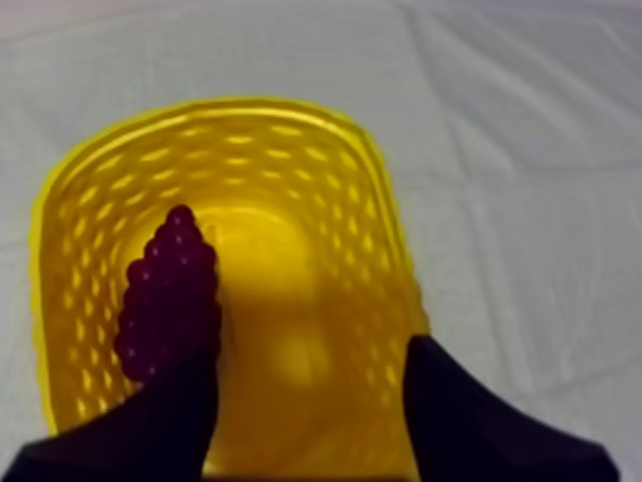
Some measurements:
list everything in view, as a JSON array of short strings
["yellow basket", "bunch of dark purple grapes", "white cloth", "two black gripper fingers"]
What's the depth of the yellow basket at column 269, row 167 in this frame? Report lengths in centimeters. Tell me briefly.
30.4 cm or so.
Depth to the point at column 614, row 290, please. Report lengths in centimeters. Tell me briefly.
35.7 cm or so.
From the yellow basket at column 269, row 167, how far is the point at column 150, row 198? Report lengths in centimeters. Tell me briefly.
Just about 7.7 cm.
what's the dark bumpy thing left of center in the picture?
It looks like a bunch of dark purple grapes, possibly a toy one.
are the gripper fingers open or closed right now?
The gripper fingers are open, with a wide gap between them.
